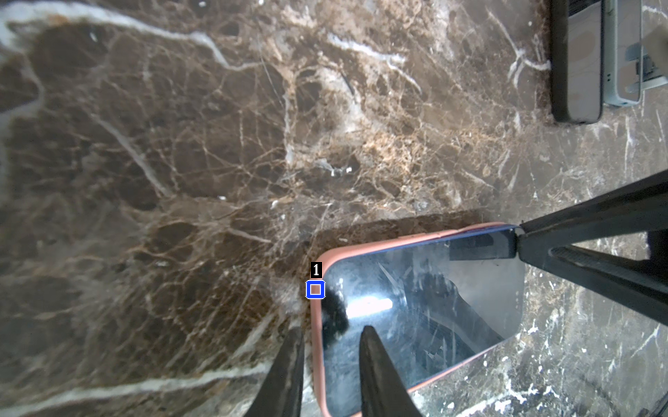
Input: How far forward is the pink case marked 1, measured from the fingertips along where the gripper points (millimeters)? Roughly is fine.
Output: 12 mm
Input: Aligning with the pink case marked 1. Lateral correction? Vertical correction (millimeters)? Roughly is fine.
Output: left by 5 mm, up by 16 mm
